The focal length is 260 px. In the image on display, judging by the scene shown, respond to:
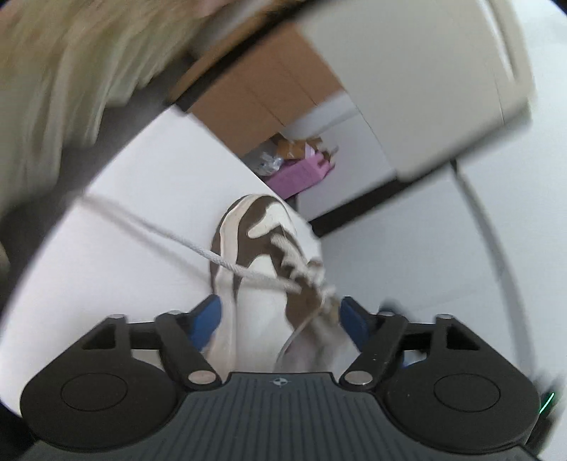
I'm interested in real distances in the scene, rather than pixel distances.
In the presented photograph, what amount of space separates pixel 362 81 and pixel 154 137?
0.846 ft

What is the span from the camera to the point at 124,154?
0.687 feet

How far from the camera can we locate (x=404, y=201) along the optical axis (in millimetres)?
822

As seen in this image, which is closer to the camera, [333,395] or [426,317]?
[333,395]

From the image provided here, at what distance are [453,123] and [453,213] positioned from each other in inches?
18.05

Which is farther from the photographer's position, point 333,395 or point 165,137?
point 165,137

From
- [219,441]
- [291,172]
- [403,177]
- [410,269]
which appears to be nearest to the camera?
[219,441]

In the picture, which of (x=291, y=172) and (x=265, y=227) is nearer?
(x=265, y=227)

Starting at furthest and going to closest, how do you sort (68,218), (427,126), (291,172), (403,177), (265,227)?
1. (291,172)
2. (403,177)
3. (427,126)
4. (265,227)
5. (68,218)

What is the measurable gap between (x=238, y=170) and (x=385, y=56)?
25.2cm

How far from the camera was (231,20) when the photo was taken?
0.866 metres

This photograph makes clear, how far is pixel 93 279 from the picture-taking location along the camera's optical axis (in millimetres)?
153

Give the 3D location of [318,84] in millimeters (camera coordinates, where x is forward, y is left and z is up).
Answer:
(766, -125, 501)

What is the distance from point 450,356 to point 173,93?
99.6cm

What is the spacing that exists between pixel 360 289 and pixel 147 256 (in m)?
0.689

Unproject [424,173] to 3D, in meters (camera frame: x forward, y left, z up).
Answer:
(0.382, -0.237, 0.104)

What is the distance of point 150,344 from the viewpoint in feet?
0.257

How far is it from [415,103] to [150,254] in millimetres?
367

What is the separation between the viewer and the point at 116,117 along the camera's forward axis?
0.644 meters

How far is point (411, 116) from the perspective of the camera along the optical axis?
12.34 inches

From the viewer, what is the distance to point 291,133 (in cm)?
136.3

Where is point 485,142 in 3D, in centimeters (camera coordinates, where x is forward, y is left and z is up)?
(32.6, -34.5, 16.0)

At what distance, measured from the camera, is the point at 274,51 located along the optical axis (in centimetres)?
67.1
